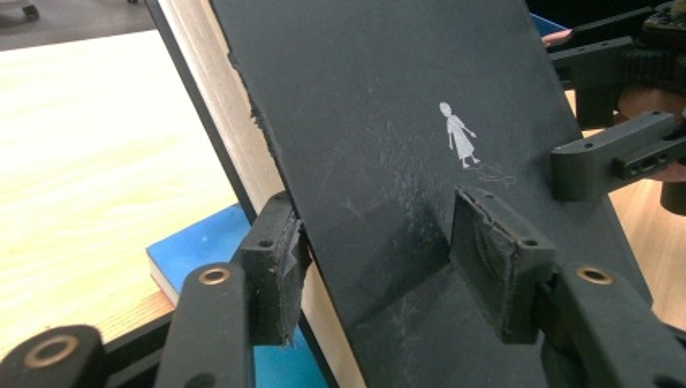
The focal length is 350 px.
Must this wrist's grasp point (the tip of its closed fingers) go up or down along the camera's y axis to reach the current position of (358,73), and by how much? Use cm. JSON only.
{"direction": "up", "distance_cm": 3.9}

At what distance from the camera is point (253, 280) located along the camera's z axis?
6.6cm

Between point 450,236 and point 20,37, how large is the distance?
1.906m

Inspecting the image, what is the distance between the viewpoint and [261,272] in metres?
0.065

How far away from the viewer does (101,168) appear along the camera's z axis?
252 millimetres

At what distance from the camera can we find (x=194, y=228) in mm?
191

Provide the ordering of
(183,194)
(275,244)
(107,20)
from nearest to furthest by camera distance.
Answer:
(275,244) → (183,194) → (107,20)

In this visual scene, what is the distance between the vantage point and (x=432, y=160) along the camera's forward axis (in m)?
0.102

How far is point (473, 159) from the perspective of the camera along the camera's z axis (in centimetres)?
11.2

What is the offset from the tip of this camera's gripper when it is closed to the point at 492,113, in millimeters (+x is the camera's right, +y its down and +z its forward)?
(51, -39, 30)

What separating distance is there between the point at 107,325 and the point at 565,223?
230mm

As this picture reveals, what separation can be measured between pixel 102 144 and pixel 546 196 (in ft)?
0.986

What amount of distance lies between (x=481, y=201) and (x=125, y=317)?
0.193 meters

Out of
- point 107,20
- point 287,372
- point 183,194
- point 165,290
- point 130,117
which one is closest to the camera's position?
point 287,372

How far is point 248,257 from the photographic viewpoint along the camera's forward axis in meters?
0.065

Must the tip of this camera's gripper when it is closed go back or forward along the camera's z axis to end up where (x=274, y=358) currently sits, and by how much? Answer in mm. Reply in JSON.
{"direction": "forward", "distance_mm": 41}

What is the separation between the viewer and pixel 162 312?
7.56 inches

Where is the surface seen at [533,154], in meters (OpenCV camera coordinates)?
(0.083, -0.017, 0.151)

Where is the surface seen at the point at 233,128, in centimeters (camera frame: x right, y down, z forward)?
(-2.8, -1.6, 8.9)

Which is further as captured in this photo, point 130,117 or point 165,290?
point 130,117

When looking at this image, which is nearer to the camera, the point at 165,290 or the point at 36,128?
the point at 165,290

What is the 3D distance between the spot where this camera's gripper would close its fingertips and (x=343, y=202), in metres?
0.029

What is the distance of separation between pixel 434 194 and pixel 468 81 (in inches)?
2.51

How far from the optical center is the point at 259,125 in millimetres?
81

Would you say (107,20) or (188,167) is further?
(107,20)

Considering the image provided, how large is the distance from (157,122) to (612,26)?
330 mm

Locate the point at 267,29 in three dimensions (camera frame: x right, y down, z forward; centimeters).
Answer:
(-1.8, -4.0, 8.5)
